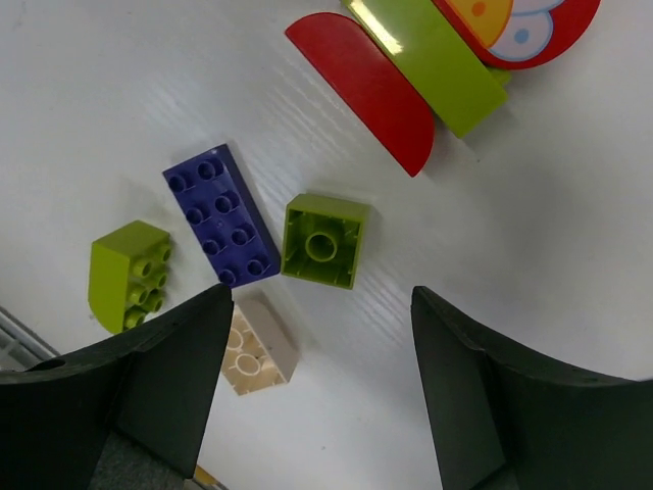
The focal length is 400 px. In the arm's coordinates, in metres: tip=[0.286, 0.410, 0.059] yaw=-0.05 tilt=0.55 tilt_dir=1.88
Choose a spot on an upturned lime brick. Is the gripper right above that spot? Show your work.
Upturned lime brick: pixel (325, 242)
Spot straight below the gripper: (331, 272)
Offset right in the image ~ -0.004 m
Offset up in the image ~ 0.011 m
Image right, in the arm's axes = (cos(yaw), sin(yaw)) = (cos(-0.05), sin(-0.05)) = (0.999, -0.050)
Image up, in the arm's axes = (-sin(yaw), cos(yaw)) = (0.050, 0.999)
Move = offset right * image right + offset up * image up = -0.004 * (0.999, -0.050) + 0.011 * (0.050, 0.999) = (-0.003, 0.011) m
Goal = tip + move = (0.286, 0.410) + (-0.003, 0.011) = (0.283, 0.421) m
Length of the move = sqrt((-0.003)**2 + 0.011**2) = 0.011 m
Lined up (within 0.02 m)? 0.011 < 0.02, so yes
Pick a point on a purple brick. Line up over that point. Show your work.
Purple brick: pixel (219, 213)
Spot straight below the gripper: (331, 272)
Offset right in the image ~ -0.052 m
Offset up in the image ~ 0.019 m
Image right, in the arm's axes = (cos(yaw), sin(yaw)) = (cos(-0.05), sin(-0.05)) = (0.999, -0.050)
Image up, in the arm's axes = (-sin(yaw), cos(yaw)) = (0.050, 0.999)
Move = offset right * image right + offset up * image up = -0.052 * (0.999, -0.050) + 0.019 * (0.050, 0.999) = (-0.051, 0.022) m
Goal = tip + move = (0.286, 0.410) + (-0.051, 0.022) = (0.235, 0.432) m
Length of the move = sqrt((-0.051)**2 + 0.022**2) = 0.056 m
Already lined up (within 0.02 m)? 0.056 >= 0.02, so no
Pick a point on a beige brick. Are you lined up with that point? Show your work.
Beige brick: pixel (255, 347)
Spot straight below the gripper: (331, 272)
Offset right in the image ~ -0.039 m
Offset up in the image ~ -0.045 m
Image right, in the arm's axes = (cos(yaw), sin(yaw)) = (cos(-0.05), sin(-0.05)) = (0.999, -0.050)
Image up, in the arm's axes = (-sin(yaw), cos(yaw)) = (0.050, 0.999)
Move = offset right * image right + offset up * image up = -0.039 * (0.999, -0.050) + (-0.045) * (0.050, 0.999) = (-0.041, -0.043) m
Goal = tip + move = (0.286, 0.410) + (-0.041, -0.043) = (0.245, 0.367) m
Length of the move = sqrt((-0.041)**2 + (-0.043)**2) = 0.059 m
Lined up (within 0.02 m)? 0.059 >= 0.02, so no
